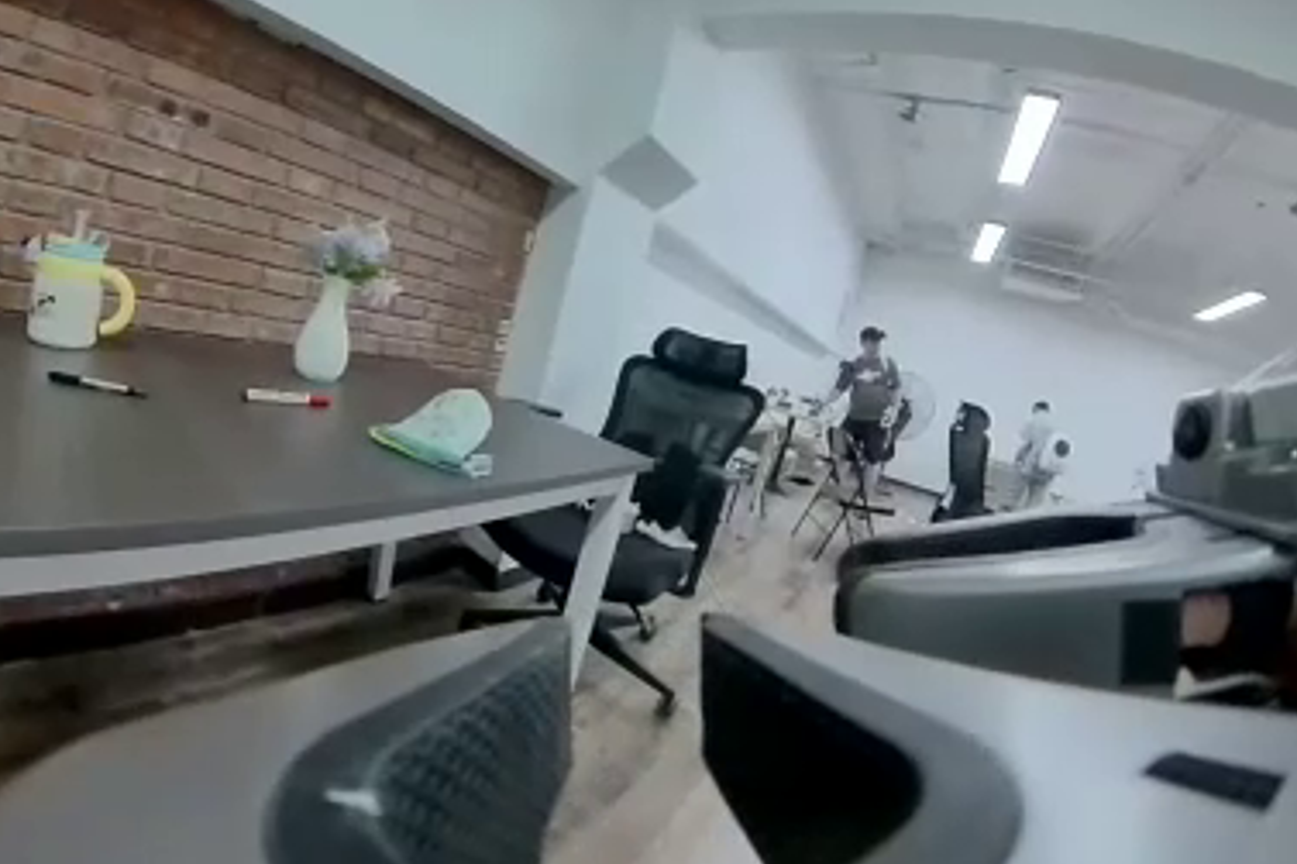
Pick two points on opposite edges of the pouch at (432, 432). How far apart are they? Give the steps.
Real size ≈ 17.6 cm
Opposite edges: (369, 432), (490, 432)
Size in pixels = 490 − 369 = 121 px
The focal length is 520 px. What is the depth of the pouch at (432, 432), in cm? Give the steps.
Depth = focal length × real size / size in pixels = 520 × 17.6 / 121 = 75.6 cm
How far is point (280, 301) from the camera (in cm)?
106.1
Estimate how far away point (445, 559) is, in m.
1.726
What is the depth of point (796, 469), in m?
5.143
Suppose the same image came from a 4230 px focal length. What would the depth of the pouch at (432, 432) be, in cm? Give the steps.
Depth = focal length × real size / size in pixels = 4230 × 17.6 / 121 = 615.3 cm
